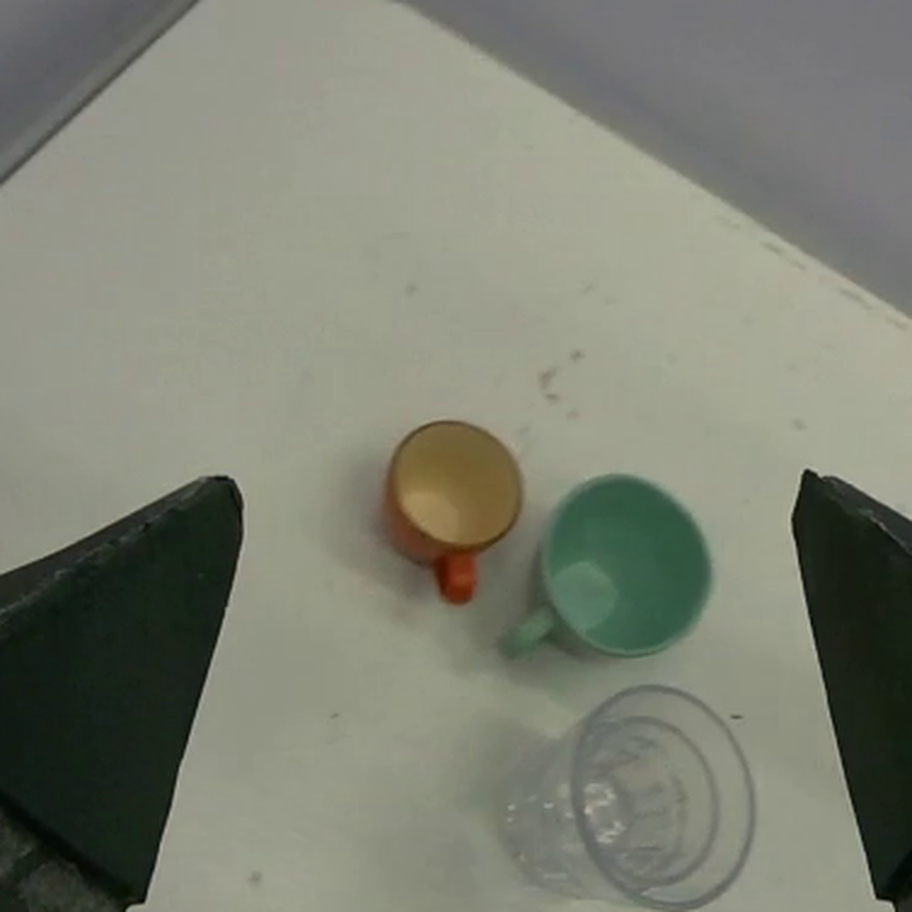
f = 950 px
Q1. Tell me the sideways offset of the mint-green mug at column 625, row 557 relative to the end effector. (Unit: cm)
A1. right: 4.3 cm

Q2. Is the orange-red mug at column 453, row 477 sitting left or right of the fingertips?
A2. left

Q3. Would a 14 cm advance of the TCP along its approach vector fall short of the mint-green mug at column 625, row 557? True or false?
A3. true

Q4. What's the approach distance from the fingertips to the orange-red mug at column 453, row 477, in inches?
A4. approximately 7.3 in

